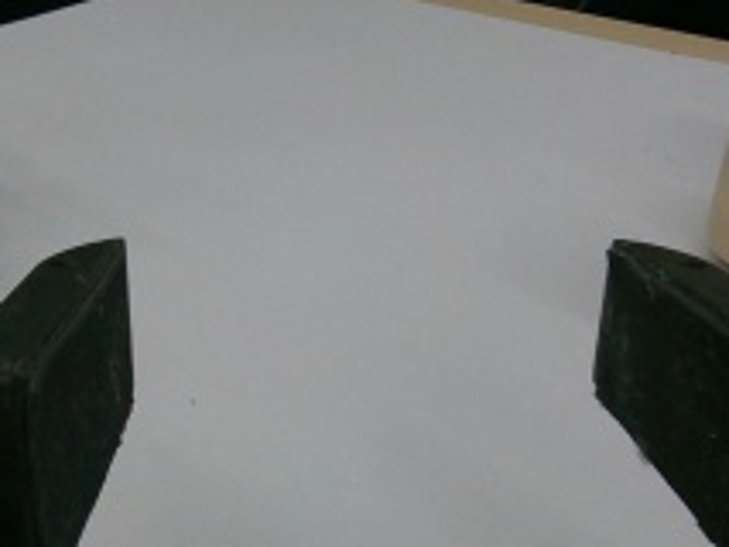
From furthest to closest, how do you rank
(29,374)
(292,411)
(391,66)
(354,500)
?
(391,66) > (292,411) > (354,500) > (29,374)

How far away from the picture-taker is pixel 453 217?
0.311 metres

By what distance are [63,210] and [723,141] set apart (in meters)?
0.306

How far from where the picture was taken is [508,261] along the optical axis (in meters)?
0.286

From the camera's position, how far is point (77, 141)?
0.376 meters

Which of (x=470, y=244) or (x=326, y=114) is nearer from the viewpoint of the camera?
(x=470, y=244)

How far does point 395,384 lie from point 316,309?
45mm

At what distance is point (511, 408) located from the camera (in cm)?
22.5

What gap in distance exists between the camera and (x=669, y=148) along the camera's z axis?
1.168 ft

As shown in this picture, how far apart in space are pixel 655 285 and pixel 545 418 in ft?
0.448

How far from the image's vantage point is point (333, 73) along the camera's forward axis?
44.4 cm

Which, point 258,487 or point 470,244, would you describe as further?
point 470,244

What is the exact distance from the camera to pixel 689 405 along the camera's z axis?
0.280ft

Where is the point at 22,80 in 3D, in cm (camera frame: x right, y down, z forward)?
(-21.6, -12.2, 44.8)

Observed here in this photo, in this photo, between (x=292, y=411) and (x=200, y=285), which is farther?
(x=200, y=285)

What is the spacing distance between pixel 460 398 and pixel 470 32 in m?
0.338

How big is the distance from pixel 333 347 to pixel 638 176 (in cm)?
17.2

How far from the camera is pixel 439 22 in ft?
1.698

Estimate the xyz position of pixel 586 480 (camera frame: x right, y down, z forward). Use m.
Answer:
(0.058, 0.054, 0.204)

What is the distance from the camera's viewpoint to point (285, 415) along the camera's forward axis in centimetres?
22.3

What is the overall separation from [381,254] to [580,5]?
6.274 ft

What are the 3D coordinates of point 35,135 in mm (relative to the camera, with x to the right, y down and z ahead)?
(-176, -74, 381)

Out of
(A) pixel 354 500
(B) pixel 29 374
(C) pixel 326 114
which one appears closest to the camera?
(B) pixel 29 374
